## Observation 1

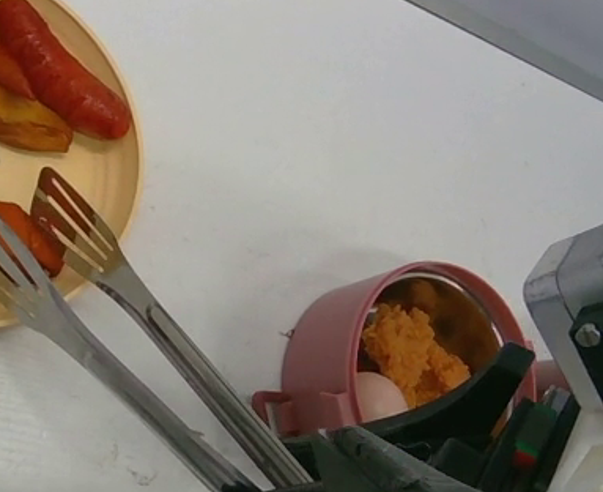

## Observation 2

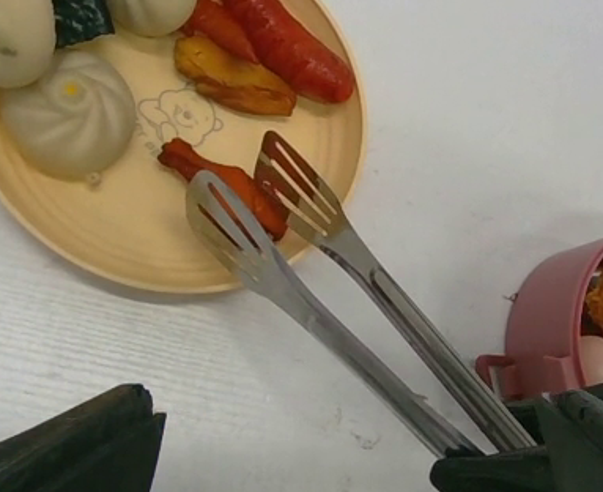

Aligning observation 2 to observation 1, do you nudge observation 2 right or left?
left

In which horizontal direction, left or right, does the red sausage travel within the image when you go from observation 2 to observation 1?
left

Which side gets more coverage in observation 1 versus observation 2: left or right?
right

